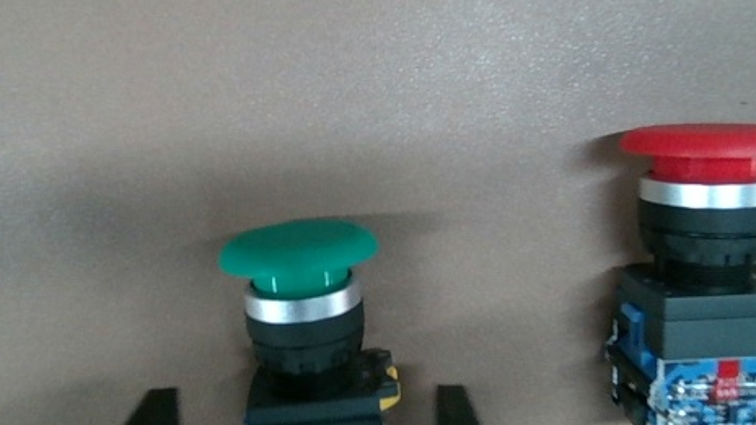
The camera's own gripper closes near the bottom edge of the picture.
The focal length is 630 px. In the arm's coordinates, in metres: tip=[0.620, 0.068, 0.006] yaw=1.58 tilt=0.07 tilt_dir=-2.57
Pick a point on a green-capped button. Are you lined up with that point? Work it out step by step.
Green-capped button: pixel (302, 326)
Going straight down, the gripper lands at: (305, 412)
Error right in the picture ≈ 0.001 m
Error up in the picture ≈ 0.028 m
Picture right, in the arm's axes = (cos(yaw), sin(yaw)) = (cos(1.58), sin(1.58)) = (-0.009, 1.000)
Picture up, in the arm's axes = (-sin(yaw), cos(yaw)) = (-1.000, -0.009)
Move = error right * picture right + error up * picture up = 0.001 * (-0.009, 1.000) + 0.028 * (-1.000, -0.009) = (-0.028, 0.001) m
Target = tip + move = (0.620, 0.068) + (-0.028, 0.001) = (0.592, 0.069) m
Length of the move = sqrt((-0.028)^2 + 0.001^2) = 0.028 m
Lined up (within 0.02 m)? 0.028 >= 0.02, so no
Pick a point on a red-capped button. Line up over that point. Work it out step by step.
Red-capped button: pixel (711, 280)
Going straight down, the gripper lands at: (305, 412)
Error right in the picture ≈ 0.095 m
Error up in the picture ≈ 0.037 m
Picture right, in the arm's axes = (cos(yaw), sin(yaw)) = (cos(1.58), sin(1.58)) = (-0.009, 1.000)
Picture up, in the arm's axes = (-sin(yaw), cos(yaw)) = (-1.000, -0.009)
Move = error right * picture right + error up * picture up = 0.095 * (-0.009, 1.000) + 0.037 * (-1.000, -0.009) = (-0.038, 0.095) m
Target = tip + move = (0.620, 0.068) + (-0.038, 0.095) = (0.582, 0.163) m
Length of the move = sqrt((-0.038)^2 + 0.095^2) = 0.102 m
Lined up before moving (within 0.02 m)? 0.102 >= 0.02, so no
